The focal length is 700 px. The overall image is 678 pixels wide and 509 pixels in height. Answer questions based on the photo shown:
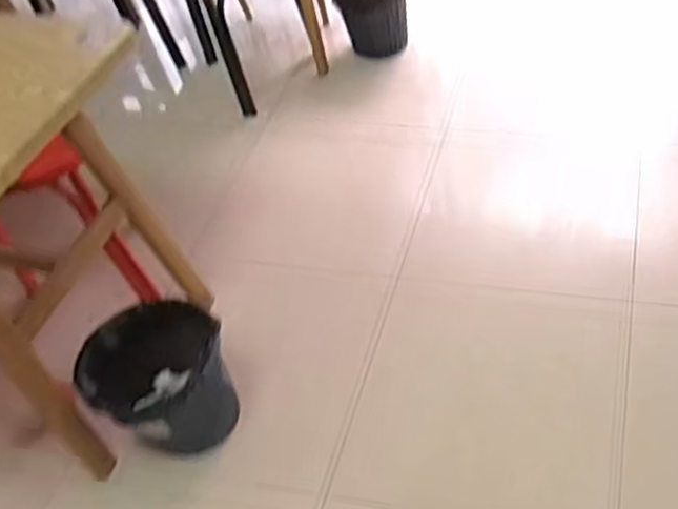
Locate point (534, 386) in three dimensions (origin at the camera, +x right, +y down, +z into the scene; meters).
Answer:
(0.421, 0.284, 1.457)

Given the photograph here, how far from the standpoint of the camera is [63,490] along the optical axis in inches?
60.29

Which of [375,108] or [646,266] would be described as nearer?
[646,266]

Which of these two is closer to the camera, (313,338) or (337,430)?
(337,430)

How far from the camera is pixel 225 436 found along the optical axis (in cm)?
151.8

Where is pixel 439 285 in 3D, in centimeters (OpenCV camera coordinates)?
(24.3, 7.4, 165.9)

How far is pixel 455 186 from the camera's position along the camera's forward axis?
190.5cm

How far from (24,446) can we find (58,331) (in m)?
0.24

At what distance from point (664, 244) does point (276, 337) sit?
3.133 feet

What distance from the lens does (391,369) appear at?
60.36 inches

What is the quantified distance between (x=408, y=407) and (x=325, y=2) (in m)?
1.35

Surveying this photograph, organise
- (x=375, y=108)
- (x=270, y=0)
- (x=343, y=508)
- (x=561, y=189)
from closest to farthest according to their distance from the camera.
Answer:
(x=343, y=508), (x=561, y=189), (x=375, y=108), (x=270, y=0)

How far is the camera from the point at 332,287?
5.677ft

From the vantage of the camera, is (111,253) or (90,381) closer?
(90,381)

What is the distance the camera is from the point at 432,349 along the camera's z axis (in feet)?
5.11

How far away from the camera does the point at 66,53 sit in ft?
4.73

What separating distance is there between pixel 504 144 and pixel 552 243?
1.949 feet

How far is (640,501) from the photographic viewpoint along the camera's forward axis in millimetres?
1206

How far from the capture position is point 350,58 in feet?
7.46

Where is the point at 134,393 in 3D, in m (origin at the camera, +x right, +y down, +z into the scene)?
(-0.402, 0.285, 1.511)

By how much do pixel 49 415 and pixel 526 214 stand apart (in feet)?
3.79

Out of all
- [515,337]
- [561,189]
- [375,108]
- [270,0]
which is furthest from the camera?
[270,0]

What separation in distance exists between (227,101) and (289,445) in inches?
56.10
